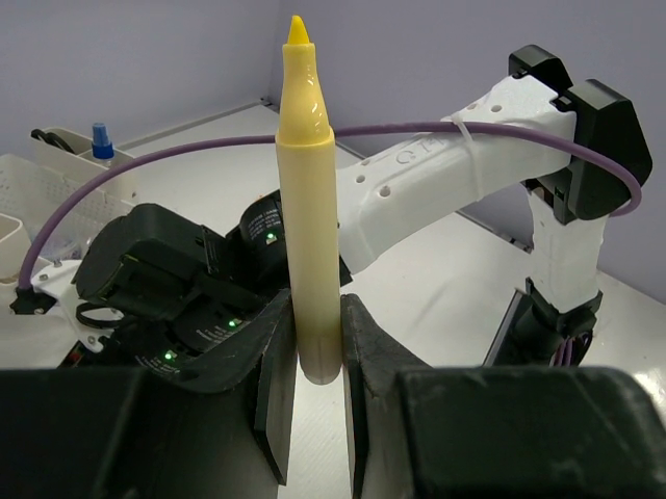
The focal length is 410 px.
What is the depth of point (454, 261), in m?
0.717
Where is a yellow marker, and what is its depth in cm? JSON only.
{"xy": [304, 139], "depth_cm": 9.1}
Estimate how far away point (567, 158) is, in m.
0.285
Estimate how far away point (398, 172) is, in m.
0.274
